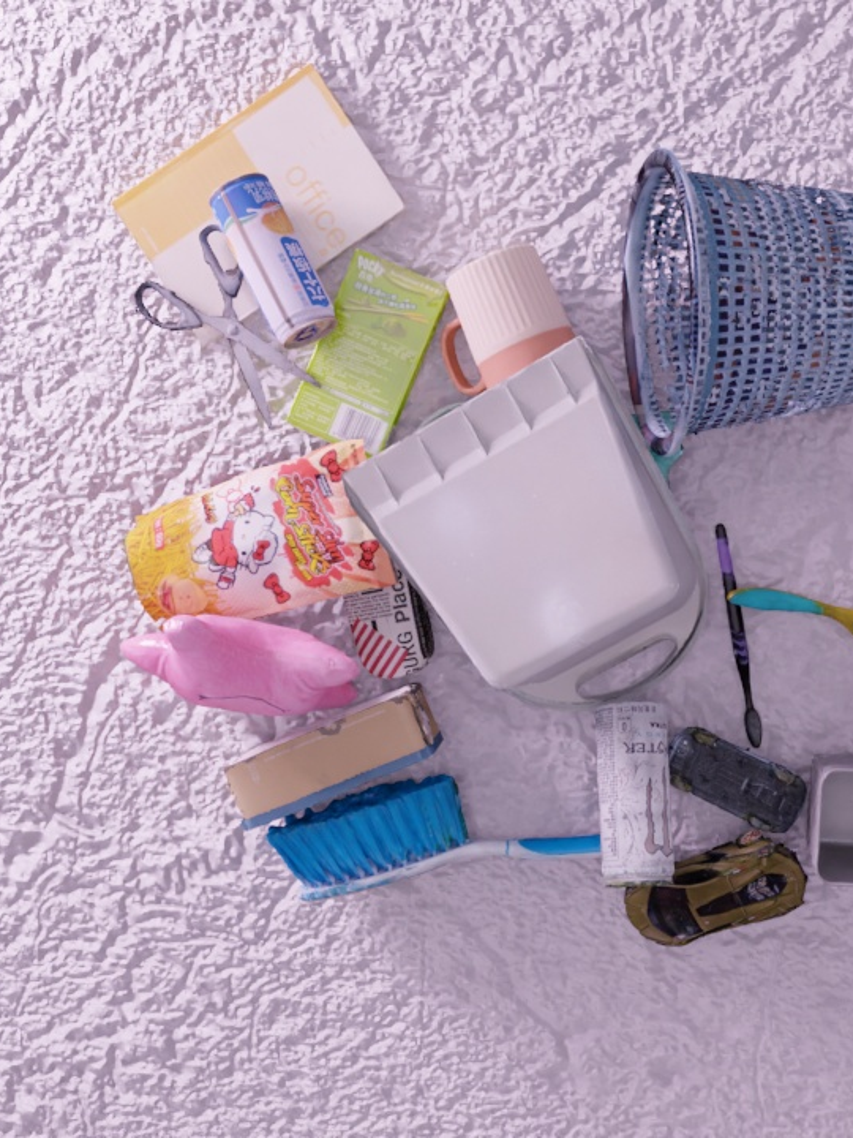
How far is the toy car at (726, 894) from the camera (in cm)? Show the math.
Opposite edges: (632, 925), (796, 854)
Actual size across the line of sight ≈ 14.5 cm
Size in pixels = √((796 − 632)² + (925 − 854)²) = 179 px
Focal length ≈ 1450 px
Distance from the camera = focal length × actual size / size in pixels = 1450 × 14.5 / 179 = 117.5 cm
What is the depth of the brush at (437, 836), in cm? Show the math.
Opposite edges: (300, 884), (599, 836)
Actual size across the line of sight ≈ 25.1 cm
Size in pixels = √((599 − 300)² + (884 − 836)²) = 303 px
Distance from the camera = focal length × actual size / size in pixels = 1450 × 25.1 / 303 = 120.1 cm
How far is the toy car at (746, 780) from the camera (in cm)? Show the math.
Opposite edges: (669, 749), (801, 811)
Actual size across the line of sight ≈ 12.0 cm
Size in pixels = √((801 − 669)² + (811 − 749)²) = 146 px
Distance from the camera = focal length × actual size / size in pixels = 1450 × 12.0 / 146 = 119.2 cm
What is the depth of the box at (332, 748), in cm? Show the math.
Opposite edges: (235, 800), (433, 713)
Actual size across the line of sight ≈ 17.6 cm
Size in pixels = √((433 − 235)² + (800 − 713)²) = 216 px
Distance from the camera = focal length × actual size / size in pixels = 1450 × 17.6 / 216 = 118.1 cm
